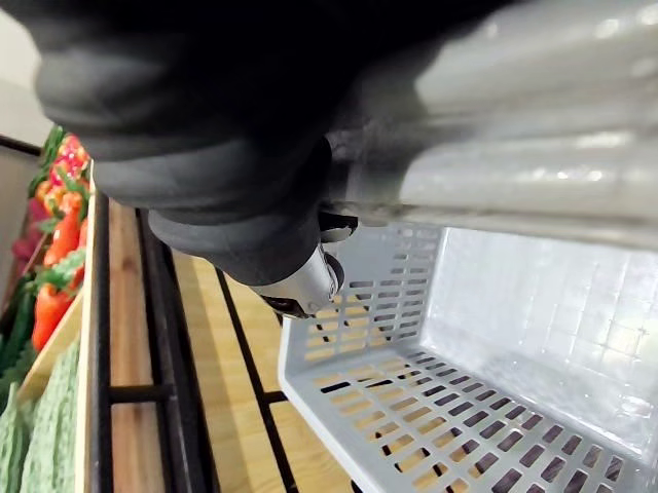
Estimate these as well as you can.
- Depth estimate for the surface at (x=387, y=103), please. No need to be exact. Reply in plain English.
- Maybe 6 cm.
- Depth estimate for the surface at (x=633, y=417), please. No need to be exact. Reply in plain English.
- Maybe 22 cm.
- Depth estimate for the surface at (x=592, y=327), please. No need to be exact. Reply in plain English.
- Maybe 25 cm.
